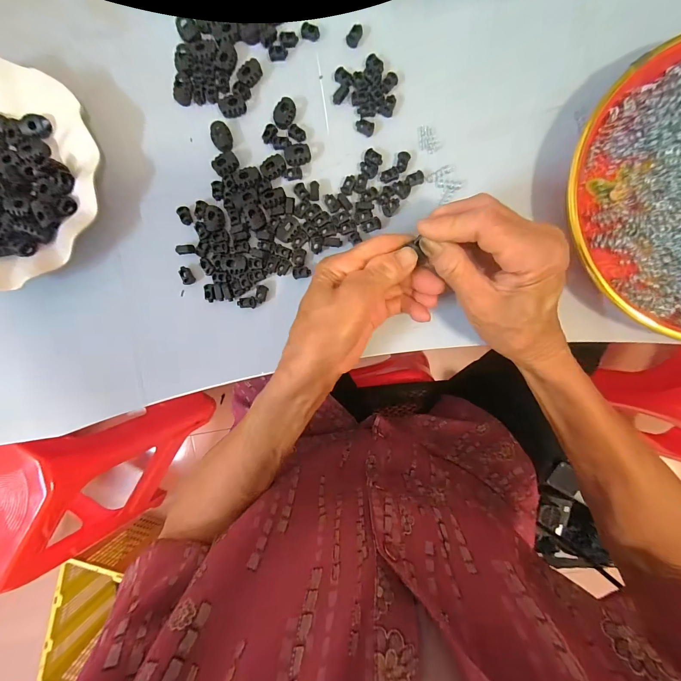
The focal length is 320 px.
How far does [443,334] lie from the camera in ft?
0.895

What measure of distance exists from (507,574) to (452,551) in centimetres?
3.3

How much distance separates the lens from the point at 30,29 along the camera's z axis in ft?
0.925

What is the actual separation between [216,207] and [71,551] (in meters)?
1.025

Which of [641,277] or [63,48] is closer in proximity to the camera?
[641,277]

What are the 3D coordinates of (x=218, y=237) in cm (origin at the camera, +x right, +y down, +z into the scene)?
(-10.5, -8.8, 27.4)

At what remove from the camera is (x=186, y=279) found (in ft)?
0.903

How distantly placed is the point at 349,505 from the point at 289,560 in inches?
2.49

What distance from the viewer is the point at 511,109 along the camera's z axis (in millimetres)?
300

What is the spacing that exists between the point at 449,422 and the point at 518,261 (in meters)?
0.269

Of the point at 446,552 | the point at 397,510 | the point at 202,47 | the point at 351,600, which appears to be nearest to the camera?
the point at 351,600

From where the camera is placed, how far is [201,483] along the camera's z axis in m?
0.265

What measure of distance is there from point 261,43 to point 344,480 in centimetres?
39.0

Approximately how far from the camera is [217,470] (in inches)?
10.30

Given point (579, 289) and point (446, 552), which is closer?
point (446, 552)

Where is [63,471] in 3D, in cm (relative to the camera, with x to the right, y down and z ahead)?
(-53.5, 25.3, 61.6)

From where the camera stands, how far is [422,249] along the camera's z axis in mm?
222

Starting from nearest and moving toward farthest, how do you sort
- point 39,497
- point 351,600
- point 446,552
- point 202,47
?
point 351,600, point 446,552, point 202,47, point 39,497

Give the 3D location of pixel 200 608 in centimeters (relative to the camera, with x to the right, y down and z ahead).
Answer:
(-7.9, 15.2, 18.1)

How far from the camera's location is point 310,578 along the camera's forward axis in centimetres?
19.7

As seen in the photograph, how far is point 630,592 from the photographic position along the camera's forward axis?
0.239 meters

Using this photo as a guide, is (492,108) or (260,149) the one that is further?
(492,108)

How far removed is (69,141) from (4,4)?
0.155 metres
